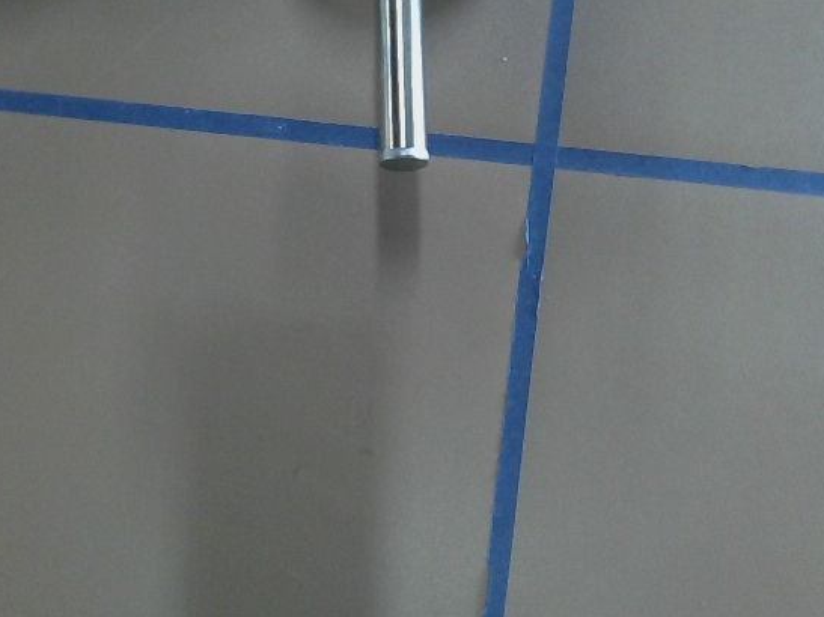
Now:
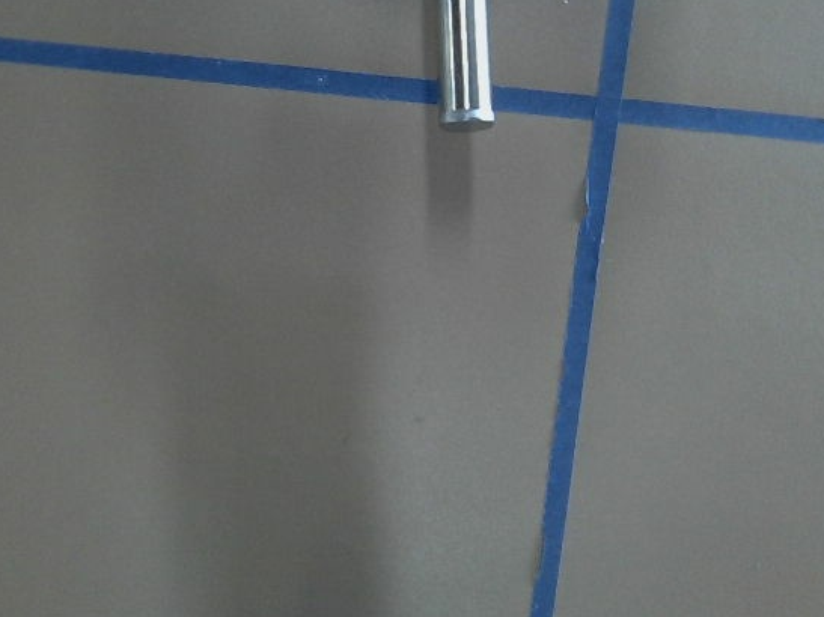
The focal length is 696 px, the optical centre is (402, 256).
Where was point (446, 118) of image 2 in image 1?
[384, 156]
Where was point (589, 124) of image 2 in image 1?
[528, 169]
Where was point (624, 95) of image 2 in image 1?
[560, 143]
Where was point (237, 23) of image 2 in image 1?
[205, 76]
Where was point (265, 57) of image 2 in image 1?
[230, 107]
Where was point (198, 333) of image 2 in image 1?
[157, 364]
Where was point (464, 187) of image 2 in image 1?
[412, 227]
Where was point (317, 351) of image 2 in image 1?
[270, 382]
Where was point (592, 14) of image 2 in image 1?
[529, 70]
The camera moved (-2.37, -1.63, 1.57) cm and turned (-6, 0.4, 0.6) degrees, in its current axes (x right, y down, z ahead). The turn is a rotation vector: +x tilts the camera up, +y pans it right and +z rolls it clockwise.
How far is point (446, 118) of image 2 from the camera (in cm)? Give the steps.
Same point in image 1: (384, 156)
Lens distortion: small
Without the rotation = (384, 156) rotated by (6, -0.4, -0.6) degrees = (377, 80)
Shift in x = 377 − 446 = -69 px
Pixels from centre = 377 − 402 = -25 px
Depth = (focal length × move right − pixels from centre × move ahead) ÷ shift = (696 × (-2.37) − (-25) × 1.57) ÷ (-69) = (-1649.52 − (-39.25)) ÷ (-69) = -1610.27 ÷ (-69) = 23.3 cm
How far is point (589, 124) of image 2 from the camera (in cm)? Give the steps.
Same point in image 1: (528, 169)
Lens distortion: small
Without the rotation = (528, 169) rotated by (6, -0.4, -0.6) degrees = (524, 93)
Shift in x = 524 − 589 = -65 px
Pixels from centre = 524 − 402 = 122 px
Depth = (focal length × move right − pixels from centre × move ahead) ÷ shift = (696 × (-2.37) − 122 × 1.57) ÷ (-65) = (-1649.52 − 191.54) ÷ (-65) = -1841.06 ÷ (-65) = 28.3 cm
